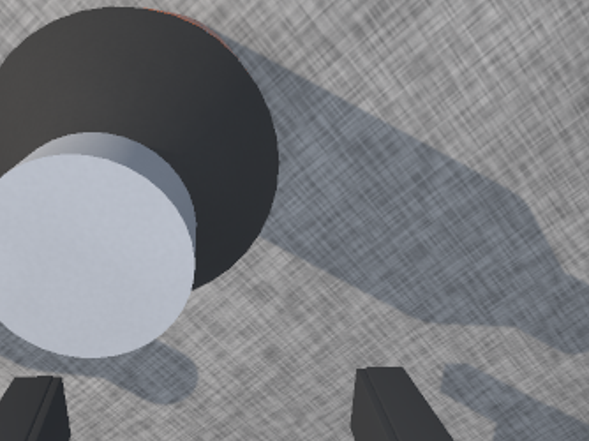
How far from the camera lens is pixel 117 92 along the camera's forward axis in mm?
81

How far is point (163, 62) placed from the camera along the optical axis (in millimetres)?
89

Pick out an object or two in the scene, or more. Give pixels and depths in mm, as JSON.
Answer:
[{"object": "bottle", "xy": [110, 200], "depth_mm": 62}]

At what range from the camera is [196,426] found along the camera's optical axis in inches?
10.40

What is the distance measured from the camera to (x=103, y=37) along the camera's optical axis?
0.291 feet

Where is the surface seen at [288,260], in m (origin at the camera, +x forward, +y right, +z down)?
(0.237, -0.004, 0.018)

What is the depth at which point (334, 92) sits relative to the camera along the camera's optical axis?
8.37 inches

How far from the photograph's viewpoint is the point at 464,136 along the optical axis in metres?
0.229

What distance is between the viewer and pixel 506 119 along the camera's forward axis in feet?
0.752

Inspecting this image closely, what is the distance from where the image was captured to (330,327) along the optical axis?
25.4 centimetres
